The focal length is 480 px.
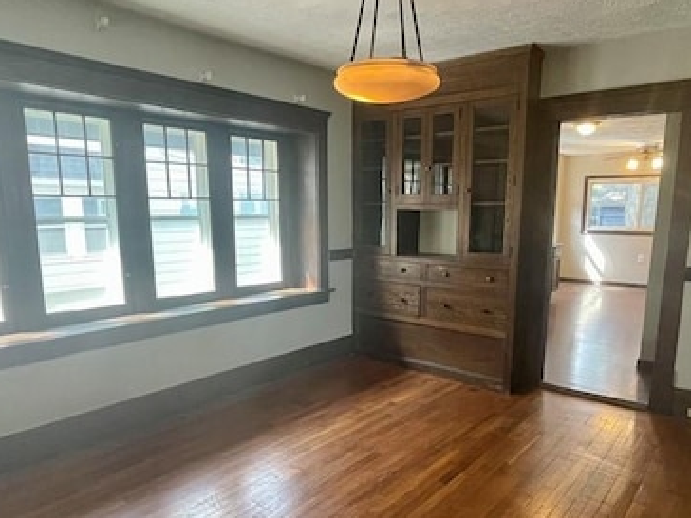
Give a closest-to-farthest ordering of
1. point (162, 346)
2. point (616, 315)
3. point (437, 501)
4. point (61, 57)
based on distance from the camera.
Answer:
point (437, 501) < point (61, 57) < point (162, 346) < point (616, 315)

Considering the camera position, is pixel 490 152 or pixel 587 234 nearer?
pixel 490 152

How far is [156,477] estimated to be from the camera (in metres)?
2.45

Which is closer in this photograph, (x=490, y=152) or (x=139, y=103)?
(x=139, y=103)

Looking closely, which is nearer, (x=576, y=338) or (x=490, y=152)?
(x=490, y=152)

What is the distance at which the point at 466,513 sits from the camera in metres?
2.11

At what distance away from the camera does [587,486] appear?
2304 millimetres

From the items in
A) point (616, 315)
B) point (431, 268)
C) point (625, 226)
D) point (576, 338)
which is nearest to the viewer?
point (431, 268)

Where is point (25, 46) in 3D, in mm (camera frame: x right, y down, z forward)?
(-1623, -1069, 2566)

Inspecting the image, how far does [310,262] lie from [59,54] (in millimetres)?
2265

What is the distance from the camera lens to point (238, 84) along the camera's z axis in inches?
139

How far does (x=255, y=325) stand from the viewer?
375 centimetres

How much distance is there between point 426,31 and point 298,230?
6.17 ft

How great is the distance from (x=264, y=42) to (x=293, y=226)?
4.81 ft

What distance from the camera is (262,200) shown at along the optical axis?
406cm

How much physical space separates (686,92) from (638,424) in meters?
2.14

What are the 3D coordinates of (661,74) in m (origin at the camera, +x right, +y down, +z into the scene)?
(2.05, -1.17, 3.11)

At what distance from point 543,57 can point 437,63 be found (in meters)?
0.78

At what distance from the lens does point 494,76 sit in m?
3.58

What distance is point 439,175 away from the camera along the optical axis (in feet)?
12.9

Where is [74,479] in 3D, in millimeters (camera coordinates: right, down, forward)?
(-1394, 1149, 2430)

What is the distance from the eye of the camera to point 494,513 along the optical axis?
2103 mm

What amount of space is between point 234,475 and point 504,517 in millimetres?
1363
